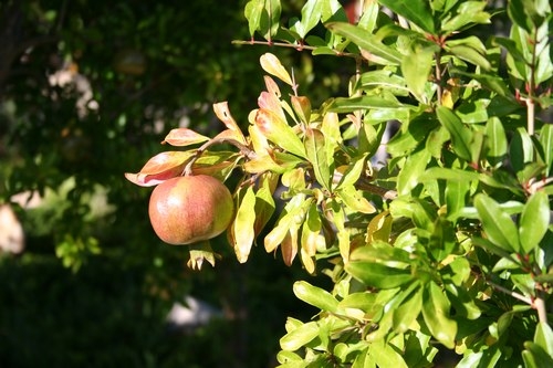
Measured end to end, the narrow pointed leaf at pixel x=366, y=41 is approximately 6.1 centimeters.
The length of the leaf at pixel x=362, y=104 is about 6.3 centimeters.
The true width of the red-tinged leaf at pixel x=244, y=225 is 1.7 centimeters.
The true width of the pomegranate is 7.2 centimeters.
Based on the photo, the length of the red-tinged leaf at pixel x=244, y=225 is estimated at 6.5 centimeters.
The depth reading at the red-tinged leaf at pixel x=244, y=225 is 112.6 centimeters.
